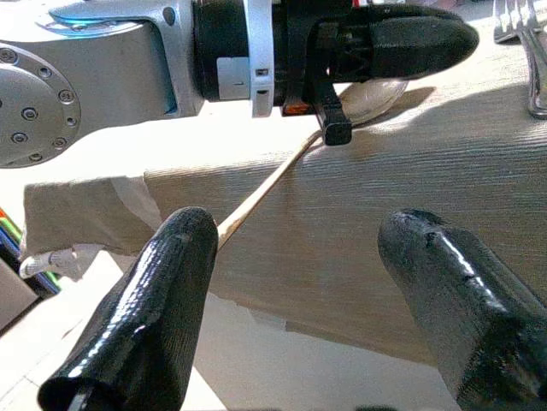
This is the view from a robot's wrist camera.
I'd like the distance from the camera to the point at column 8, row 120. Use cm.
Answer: approx. 14 centimeters
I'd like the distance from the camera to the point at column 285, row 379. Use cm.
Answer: approx. 41 centimeters
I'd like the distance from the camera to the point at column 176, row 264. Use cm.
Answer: approx. 7 centimeters
